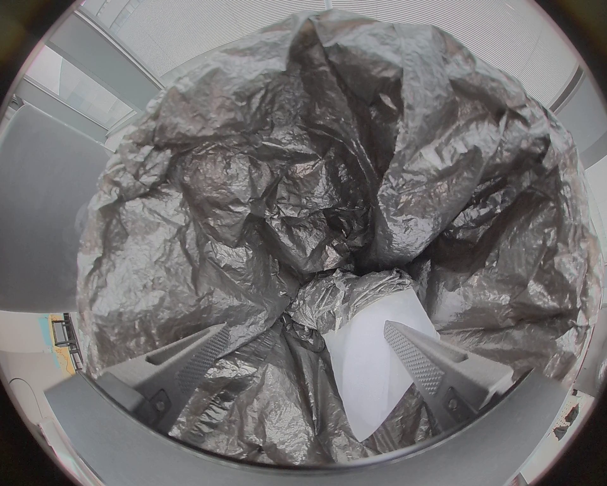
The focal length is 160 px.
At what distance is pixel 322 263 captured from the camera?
65.9cm

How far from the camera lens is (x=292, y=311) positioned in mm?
769

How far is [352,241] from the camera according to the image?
64.8 cm

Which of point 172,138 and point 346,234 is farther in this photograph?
point 346,234

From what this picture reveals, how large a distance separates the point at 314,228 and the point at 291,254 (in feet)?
0.435

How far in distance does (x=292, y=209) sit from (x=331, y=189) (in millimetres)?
130

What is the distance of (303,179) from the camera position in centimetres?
40.4

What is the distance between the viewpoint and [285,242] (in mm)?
551

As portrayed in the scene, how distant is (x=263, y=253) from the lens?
0.614 metres

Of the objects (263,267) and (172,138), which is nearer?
(172,138)

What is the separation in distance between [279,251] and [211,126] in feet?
1.503

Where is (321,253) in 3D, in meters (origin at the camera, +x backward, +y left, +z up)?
(-0.646, -0.075, -0.036)

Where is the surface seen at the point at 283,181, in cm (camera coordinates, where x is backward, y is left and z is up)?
(-41.7, 5.0, 16.6)

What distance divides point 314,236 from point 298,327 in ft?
1.539

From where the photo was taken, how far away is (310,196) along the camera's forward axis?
43.7 centimetres

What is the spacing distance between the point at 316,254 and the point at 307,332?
407 millimetres

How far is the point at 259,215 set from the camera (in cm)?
46.2

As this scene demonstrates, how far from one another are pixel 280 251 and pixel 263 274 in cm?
11.6

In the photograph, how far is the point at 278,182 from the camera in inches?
16.42

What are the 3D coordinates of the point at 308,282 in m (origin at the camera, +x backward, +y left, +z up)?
(-0.792, -0.028, -0.184)

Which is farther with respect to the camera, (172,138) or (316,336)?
(316,336)
